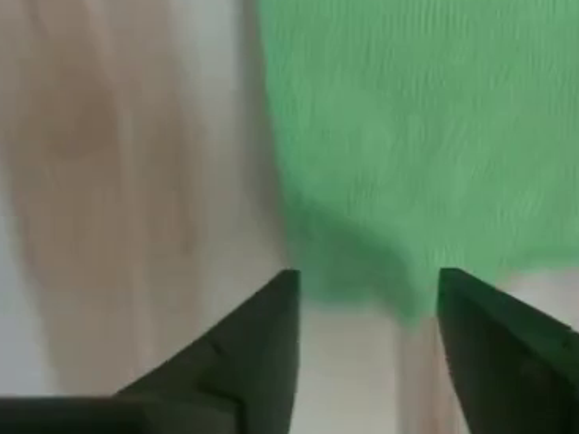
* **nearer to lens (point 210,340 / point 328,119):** point 210,340
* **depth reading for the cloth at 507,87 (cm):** 13.1
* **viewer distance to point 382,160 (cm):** 12.9
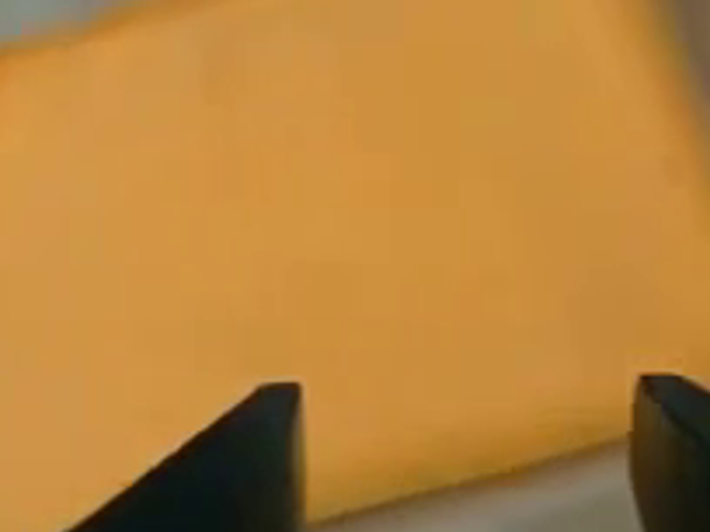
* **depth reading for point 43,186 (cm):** 29.8
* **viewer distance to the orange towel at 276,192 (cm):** 27.1
